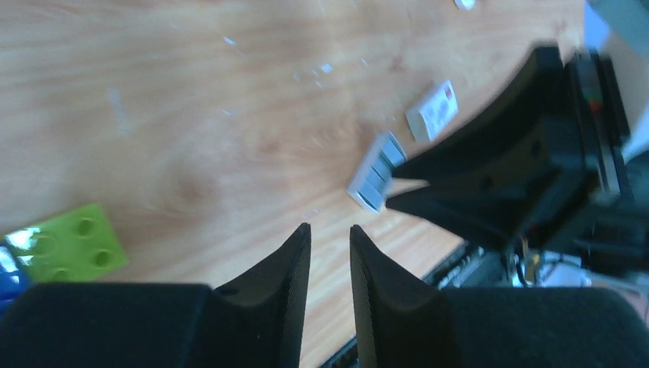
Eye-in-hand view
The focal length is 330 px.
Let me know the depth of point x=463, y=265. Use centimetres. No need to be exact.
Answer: Around 38 centimetres.
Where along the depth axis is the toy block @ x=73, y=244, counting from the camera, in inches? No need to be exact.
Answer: 6 inches from the camera.
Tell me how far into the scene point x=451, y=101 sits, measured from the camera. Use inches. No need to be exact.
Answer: Roughly 12 inches from the viewpoint.
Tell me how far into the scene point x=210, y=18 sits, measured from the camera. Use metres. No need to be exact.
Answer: I'd estimate 0.18 metres.
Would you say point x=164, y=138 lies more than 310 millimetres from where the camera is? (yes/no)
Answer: no
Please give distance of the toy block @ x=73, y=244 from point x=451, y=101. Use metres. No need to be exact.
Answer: Roughly 0.30 metres in a straight line.
